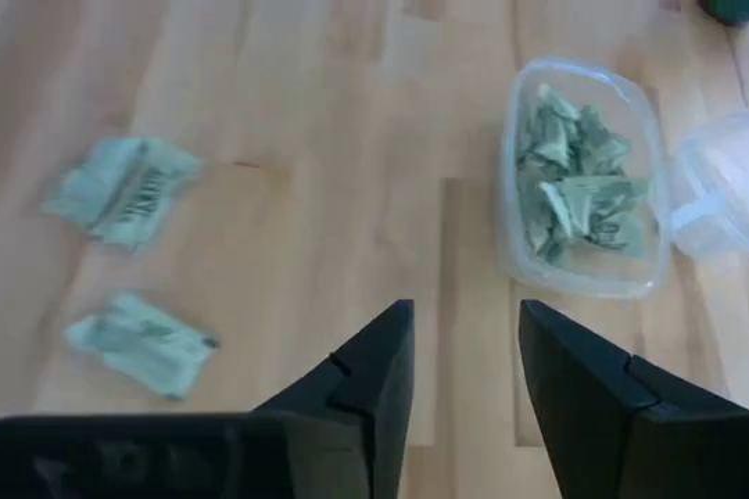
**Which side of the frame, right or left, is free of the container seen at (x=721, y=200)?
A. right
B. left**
B

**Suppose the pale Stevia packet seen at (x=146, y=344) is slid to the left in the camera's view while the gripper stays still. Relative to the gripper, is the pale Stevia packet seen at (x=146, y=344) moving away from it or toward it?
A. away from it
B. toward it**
A

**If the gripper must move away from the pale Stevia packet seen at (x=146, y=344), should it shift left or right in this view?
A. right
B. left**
A

